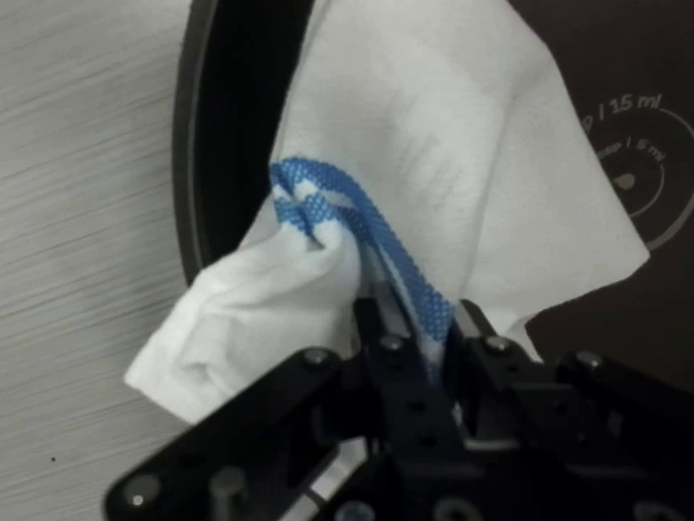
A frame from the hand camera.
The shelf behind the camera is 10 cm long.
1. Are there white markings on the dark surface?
Yes, there are white curved lines and text on it.
2. How far is the spot at pixel column 139, row 266 from the dish cloth at pixel column 421, row 137?
They're about 13.0 cm apart.
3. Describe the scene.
A black gripper holds a white cloth with blue stripes, seen from above. The cloth lies partly over a dark object with a raised rim and white circular markings. A grey, streaked surface is visible on the left.
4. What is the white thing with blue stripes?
It is a cloth.
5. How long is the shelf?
10 cm
6. At what distance from the camera does the spot at pixel column 74, row 368 appear?
Looks like 22.7 cm.
7. I'd like the distance from the camera to the spot at pixel column 139, row 266.
Estimated at 21.5 cm.
8. Say the depth of the dish cloth at pixel column 421, row 137.
Approximately 15.2 cm.
